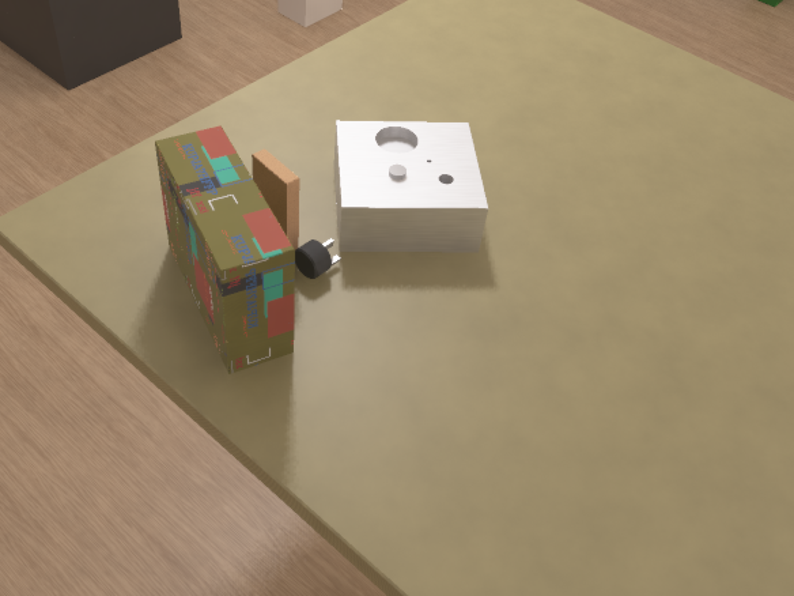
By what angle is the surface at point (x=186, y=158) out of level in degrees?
0°
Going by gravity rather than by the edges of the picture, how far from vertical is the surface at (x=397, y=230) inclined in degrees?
0°
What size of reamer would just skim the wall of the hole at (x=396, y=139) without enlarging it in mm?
52 millimetres
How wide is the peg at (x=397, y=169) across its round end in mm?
20 millimetres
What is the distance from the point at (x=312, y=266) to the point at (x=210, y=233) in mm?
178 millimetres
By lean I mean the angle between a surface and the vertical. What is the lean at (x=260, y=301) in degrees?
0°
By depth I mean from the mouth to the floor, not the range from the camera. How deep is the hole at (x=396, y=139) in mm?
16 millimetres
